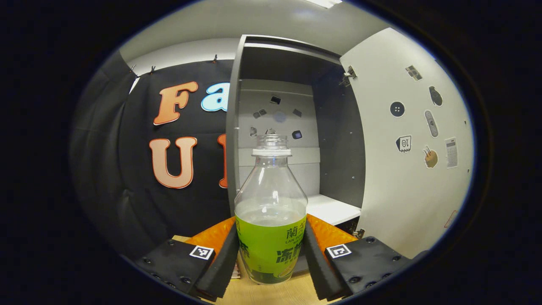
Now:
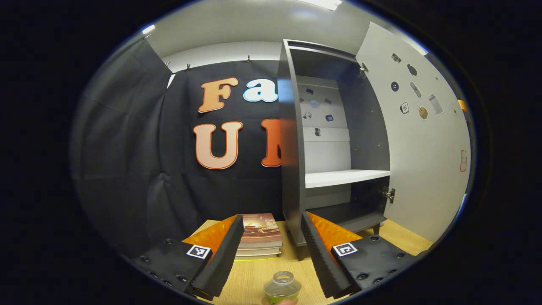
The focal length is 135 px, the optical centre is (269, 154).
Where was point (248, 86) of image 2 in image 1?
[208, 92]
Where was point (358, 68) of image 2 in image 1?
[340, 73]
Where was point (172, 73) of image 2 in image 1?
[137, 76]
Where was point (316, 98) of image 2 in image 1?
[283, 110]
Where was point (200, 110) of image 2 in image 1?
[155, 122]
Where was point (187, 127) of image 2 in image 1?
[144, 141]
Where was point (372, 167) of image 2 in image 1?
[342, 198]
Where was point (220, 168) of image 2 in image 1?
[178, 188]
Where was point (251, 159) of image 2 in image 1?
[208, 179]
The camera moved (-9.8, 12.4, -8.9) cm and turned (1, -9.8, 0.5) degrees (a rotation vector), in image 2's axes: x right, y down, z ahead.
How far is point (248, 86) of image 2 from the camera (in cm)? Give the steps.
Match in image 1: (208, 92)
Lens distortion: too large to triangulate
Depth ≈ 78.0 cm
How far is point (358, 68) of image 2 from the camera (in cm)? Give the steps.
Match in image 1: (340, 73)
Lens distortion: too large to triangulate
Depth ≈ 41.7 cm
